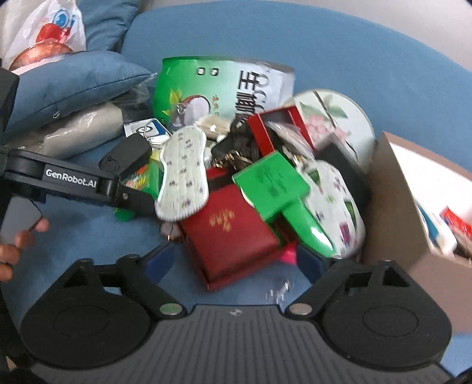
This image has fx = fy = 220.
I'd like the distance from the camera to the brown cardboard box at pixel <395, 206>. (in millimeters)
189

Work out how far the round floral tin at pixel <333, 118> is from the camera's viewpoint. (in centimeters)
35.2

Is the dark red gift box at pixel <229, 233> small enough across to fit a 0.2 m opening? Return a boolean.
true

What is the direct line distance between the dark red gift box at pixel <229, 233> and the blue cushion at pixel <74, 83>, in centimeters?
31.6

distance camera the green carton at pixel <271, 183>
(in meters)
0.226

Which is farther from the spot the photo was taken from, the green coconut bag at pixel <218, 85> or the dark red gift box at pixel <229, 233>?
green coconut bag

